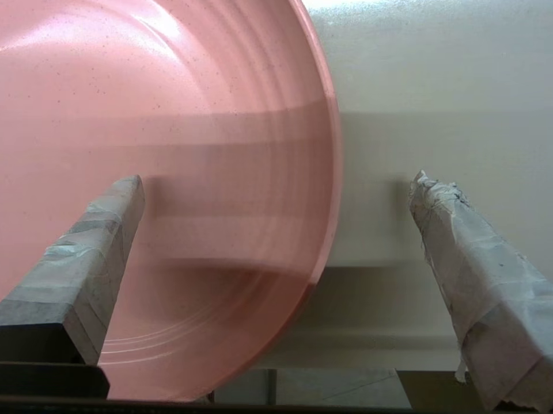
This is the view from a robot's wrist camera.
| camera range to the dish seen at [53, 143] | 0.139 meters |
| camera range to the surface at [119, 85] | 0.136 meters |
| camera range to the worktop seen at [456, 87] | 0.127 meters |
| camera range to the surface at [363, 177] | 0.137 meters |
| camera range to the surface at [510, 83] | 0.127 meters |
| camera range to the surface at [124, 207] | 0.107 meters |
